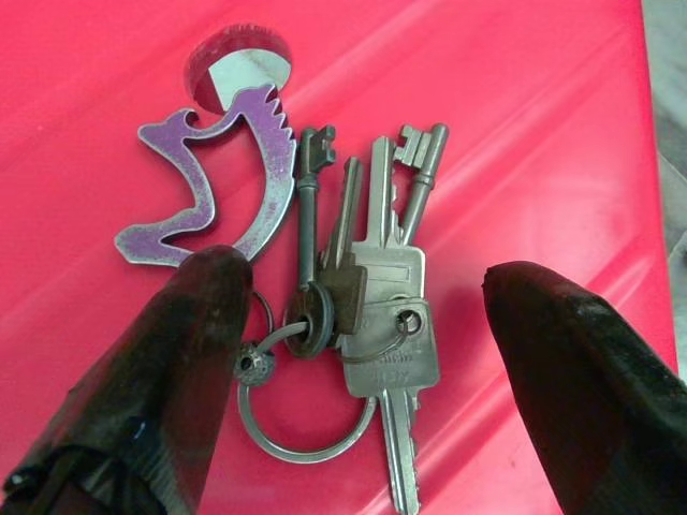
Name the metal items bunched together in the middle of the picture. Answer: keys
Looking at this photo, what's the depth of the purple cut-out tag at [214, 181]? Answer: about 0.119 metres
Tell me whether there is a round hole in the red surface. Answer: Yes, there is a round hole in the red surface.
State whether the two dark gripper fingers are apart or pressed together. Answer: apart
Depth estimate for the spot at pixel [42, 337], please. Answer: about 0.106 metres
